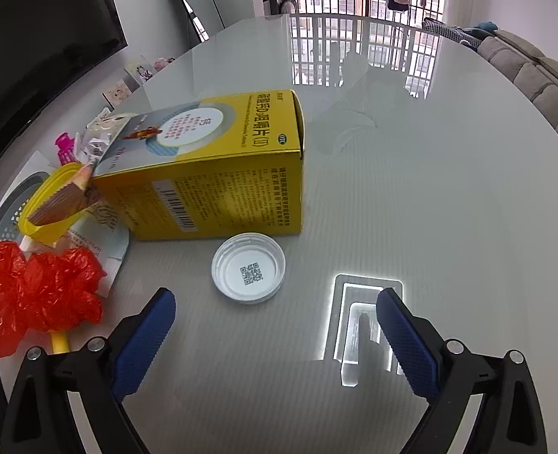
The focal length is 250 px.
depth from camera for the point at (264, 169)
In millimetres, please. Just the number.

120

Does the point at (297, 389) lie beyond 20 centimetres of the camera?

nope

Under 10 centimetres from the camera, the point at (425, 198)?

nope

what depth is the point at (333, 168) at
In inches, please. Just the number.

7.6

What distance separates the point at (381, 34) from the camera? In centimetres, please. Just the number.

48.5

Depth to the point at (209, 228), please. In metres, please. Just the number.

0.157

